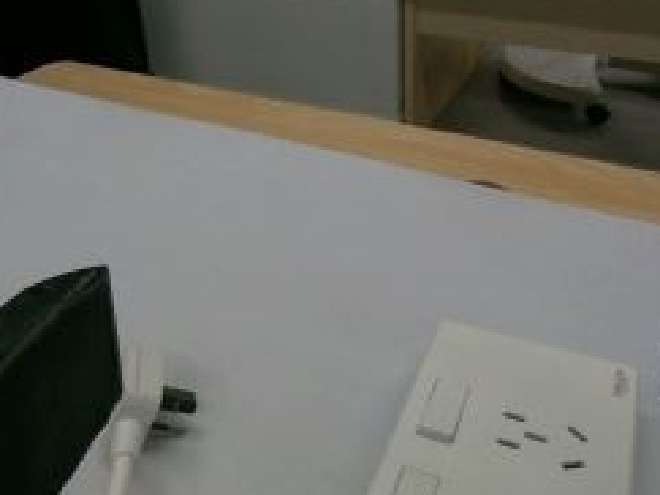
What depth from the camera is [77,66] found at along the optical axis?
676mm

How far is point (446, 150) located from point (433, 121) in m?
1.326

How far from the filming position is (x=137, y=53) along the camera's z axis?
1791mm

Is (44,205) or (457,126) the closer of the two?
(44,205)

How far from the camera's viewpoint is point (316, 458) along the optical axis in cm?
24.7

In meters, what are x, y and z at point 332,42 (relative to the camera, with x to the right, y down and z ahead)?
(0.008, -0.545, 1.567)

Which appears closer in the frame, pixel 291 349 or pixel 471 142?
pixel 291 349

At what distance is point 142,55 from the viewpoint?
1.830 m

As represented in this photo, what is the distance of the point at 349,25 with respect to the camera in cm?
151.8

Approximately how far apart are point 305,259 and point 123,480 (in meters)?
0.166

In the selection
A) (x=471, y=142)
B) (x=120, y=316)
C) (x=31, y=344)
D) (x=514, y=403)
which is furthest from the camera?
(x=471, y=142)

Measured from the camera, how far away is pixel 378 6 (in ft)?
4.773

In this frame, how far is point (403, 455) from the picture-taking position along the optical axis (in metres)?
0.219

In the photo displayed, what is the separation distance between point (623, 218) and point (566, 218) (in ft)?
0.112

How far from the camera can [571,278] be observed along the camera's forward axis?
0.321 meters

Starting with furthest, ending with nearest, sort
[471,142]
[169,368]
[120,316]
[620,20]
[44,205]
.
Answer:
[620,20]
[471,142]
[44,205]
[120,316]
[169,368]

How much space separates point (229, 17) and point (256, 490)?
1636mm

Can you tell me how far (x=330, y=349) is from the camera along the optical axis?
29.3 cm

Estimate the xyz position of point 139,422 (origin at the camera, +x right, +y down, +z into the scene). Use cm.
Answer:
(-7.6, 7.0, 23.6)

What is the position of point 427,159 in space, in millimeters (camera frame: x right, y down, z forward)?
(77, -70, 467)

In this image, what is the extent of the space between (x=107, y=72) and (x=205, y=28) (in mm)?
1176

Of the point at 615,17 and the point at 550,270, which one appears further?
the point at 615,17

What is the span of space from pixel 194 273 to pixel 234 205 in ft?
0.231
